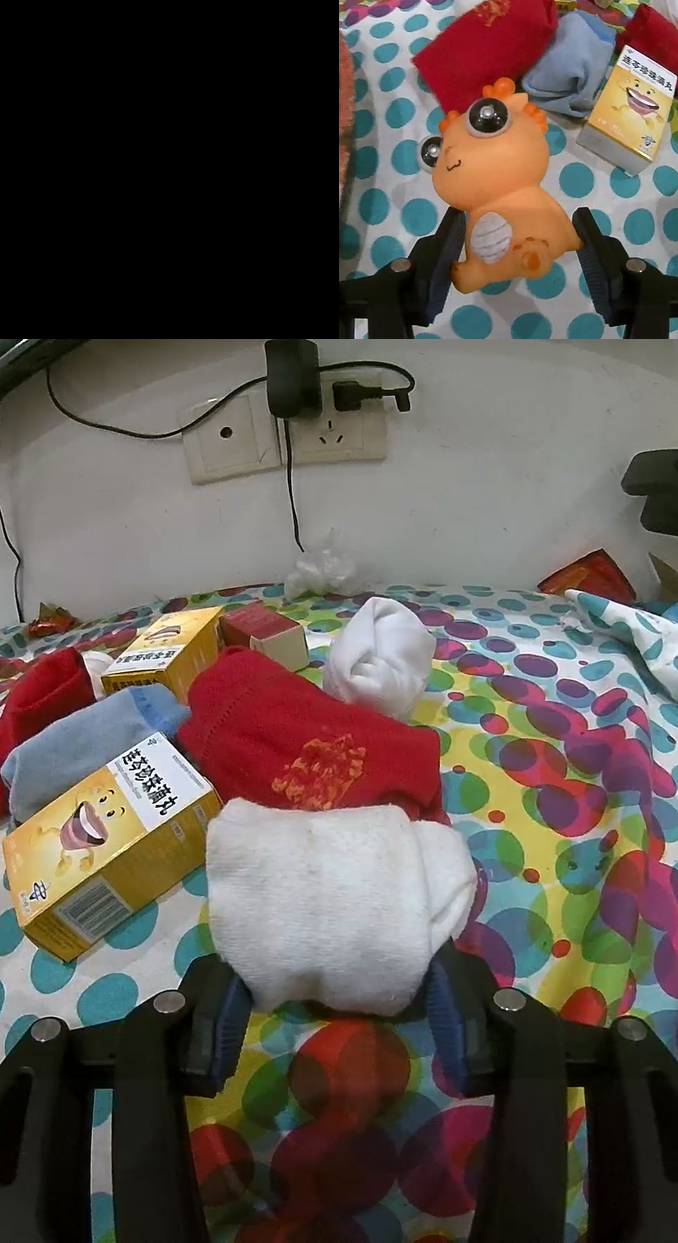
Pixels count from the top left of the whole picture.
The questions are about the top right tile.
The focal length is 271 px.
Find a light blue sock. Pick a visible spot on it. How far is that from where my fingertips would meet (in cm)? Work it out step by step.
Where the fingertips would meet: pixel (517, 210), depth ≈ 13.1 cm
Light blue sock: pixel (571, 74), depth ≈ 15.8 cm
Forward = object depth - fingertip depth = 15.8 - 13.1 = 2.7 cm
Right of the fingertips ≈ 3.3 cm
Down from the fingertips ≈ -7.4 cm
Distance = √(forward² + right² + down²) = √(2.7² + 3.3² + (-7.4)²) = 8.5 cm
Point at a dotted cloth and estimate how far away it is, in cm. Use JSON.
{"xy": [567, 321], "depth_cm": 13.8}
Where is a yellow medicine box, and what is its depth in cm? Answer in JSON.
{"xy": [633, 113], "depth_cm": 16.8}
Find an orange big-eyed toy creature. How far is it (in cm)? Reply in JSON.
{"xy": [498, 184], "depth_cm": 9.4}
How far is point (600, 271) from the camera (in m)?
0.07
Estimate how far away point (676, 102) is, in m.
0.21
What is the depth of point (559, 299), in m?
0.14
